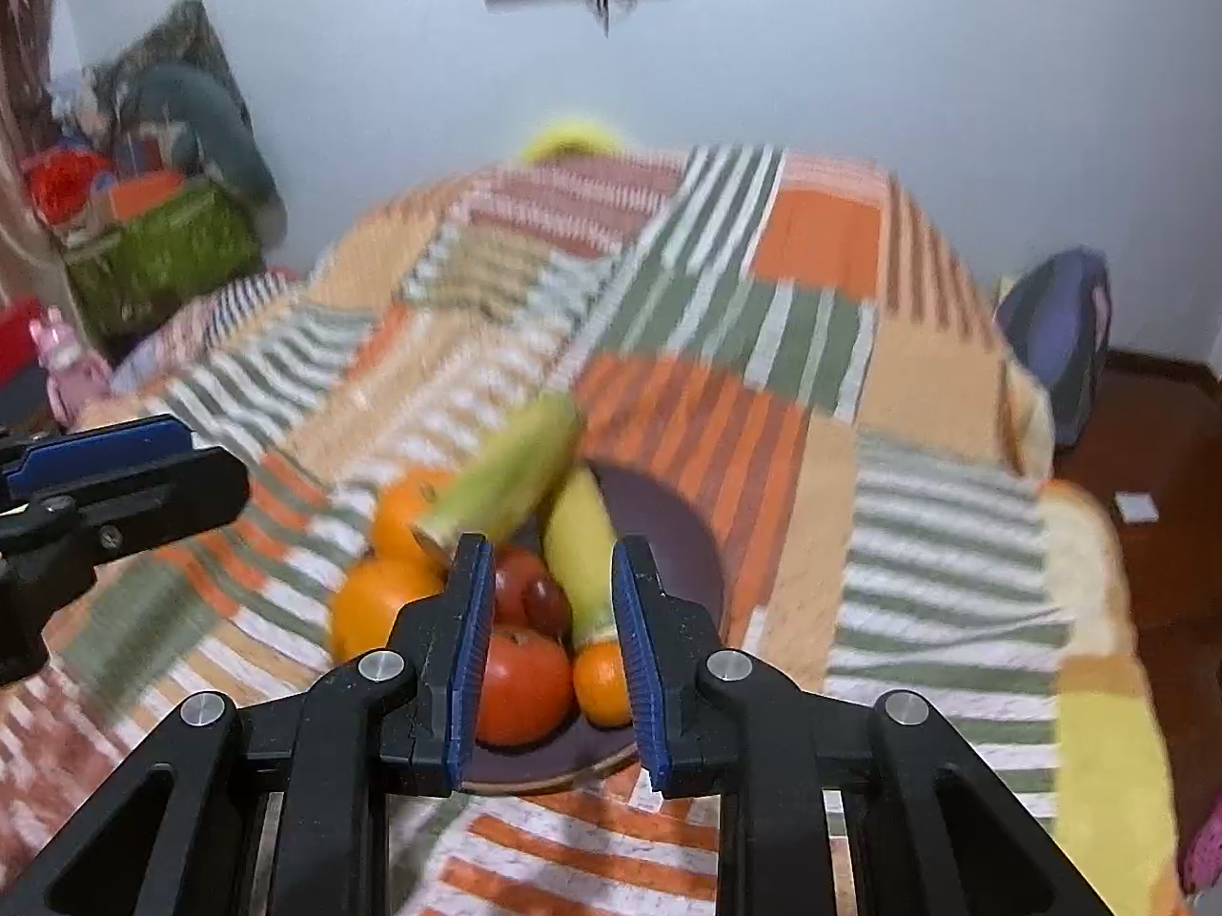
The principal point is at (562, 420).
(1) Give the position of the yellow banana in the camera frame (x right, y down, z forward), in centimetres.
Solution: (1.4, 6.3, 25.9)
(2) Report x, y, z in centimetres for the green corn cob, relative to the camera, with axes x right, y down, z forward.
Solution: (-1.7, 2.9, 24.9)
